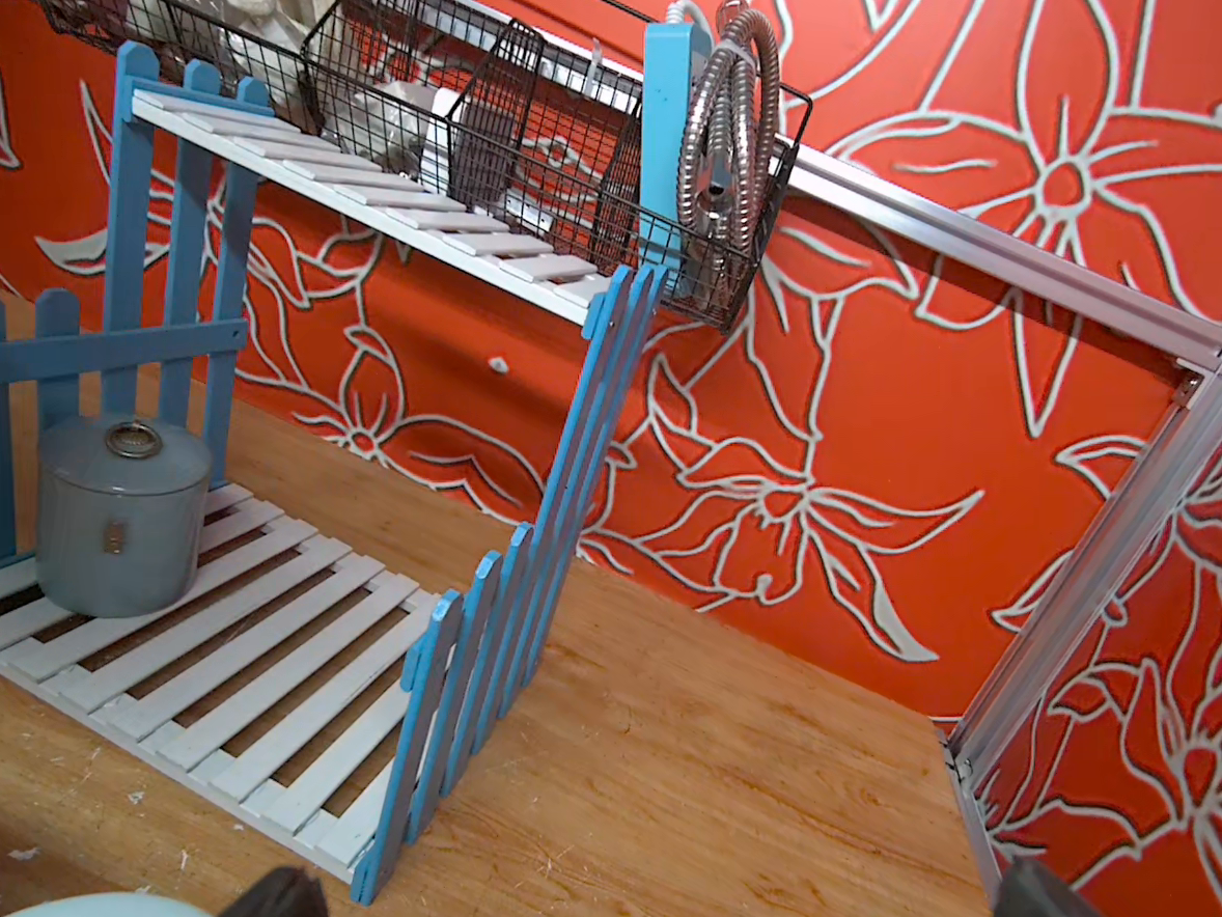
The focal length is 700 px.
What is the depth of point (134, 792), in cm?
34.8
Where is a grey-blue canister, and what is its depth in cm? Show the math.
Position in the image: (121, 518)
Opposite edges: (120, 617), (127, 415)
Size in the image = √((127 − 120)² + (617 − 415)²) = 202 px
Real size ≈ 11.0 cm
Distance = focal length × real size ÷ size in the image = 700 × 11.0 ÷ 202 = 38.1 cm
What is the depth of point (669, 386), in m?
0.67
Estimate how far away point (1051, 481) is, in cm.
62.9
